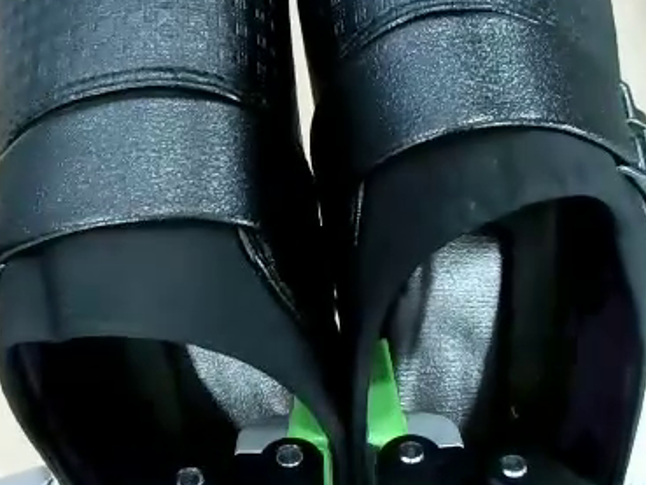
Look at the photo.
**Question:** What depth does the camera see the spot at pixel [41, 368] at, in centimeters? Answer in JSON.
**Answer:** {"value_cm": 11.8}

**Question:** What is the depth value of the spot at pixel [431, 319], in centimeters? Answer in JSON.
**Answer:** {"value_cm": 13.8}

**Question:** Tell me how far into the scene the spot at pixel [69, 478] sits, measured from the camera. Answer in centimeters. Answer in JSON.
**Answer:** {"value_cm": 12.2}

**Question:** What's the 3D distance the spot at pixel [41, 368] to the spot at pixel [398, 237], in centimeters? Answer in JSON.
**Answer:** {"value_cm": 7.5}

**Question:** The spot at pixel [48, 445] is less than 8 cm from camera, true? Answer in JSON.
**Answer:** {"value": false}

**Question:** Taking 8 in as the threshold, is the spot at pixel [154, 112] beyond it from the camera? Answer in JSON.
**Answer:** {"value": false}

